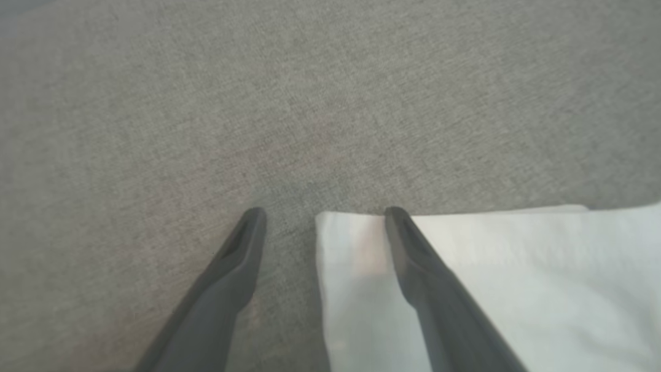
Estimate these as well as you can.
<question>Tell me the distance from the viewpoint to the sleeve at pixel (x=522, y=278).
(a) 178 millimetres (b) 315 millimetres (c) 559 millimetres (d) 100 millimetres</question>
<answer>d</answer>
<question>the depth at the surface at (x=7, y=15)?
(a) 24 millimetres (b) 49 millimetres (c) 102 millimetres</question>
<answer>c</answer>
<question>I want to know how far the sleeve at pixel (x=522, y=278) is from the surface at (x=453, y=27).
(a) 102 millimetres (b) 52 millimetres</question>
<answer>a</answer>
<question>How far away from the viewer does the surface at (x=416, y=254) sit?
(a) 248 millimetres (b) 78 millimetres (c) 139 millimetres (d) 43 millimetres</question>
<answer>b</answer>
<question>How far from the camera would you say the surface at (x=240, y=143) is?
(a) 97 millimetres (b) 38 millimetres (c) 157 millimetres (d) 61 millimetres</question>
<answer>a</answer>
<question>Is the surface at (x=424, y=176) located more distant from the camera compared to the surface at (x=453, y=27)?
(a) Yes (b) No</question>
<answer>b</answer>
